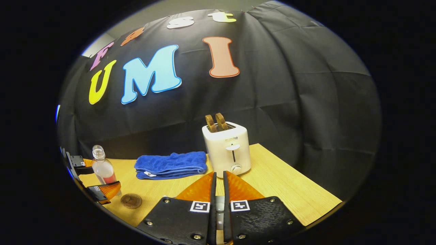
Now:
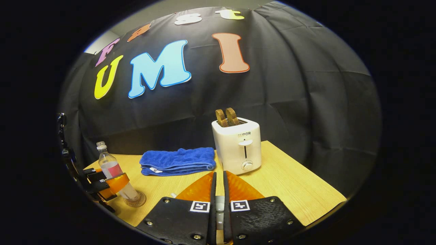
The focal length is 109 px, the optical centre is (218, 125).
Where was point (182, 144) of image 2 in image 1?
[173, 148]
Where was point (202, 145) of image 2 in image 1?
[193, 150]
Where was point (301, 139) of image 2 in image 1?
[293, 141]
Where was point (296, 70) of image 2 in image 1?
[286, 72]
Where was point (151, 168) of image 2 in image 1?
[145, 172]
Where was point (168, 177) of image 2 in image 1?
[162, 180]
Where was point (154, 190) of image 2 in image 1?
[149, 193]
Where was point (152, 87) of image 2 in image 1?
[143, 93]
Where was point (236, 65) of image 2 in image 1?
[226, 69]
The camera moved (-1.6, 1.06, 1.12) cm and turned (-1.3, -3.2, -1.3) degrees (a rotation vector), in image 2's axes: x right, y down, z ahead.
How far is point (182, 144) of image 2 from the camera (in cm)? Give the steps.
Match in image 1: (173, 148)
Lens distortion: too large to triangulate
Depth by eye ≈ 51.0 cm
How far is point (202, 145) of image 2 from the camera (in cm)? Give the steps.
Match in image 1: (193, 150)
Lens distortion: too large to triangulate
Depth by eye ≈ 52.5 cm
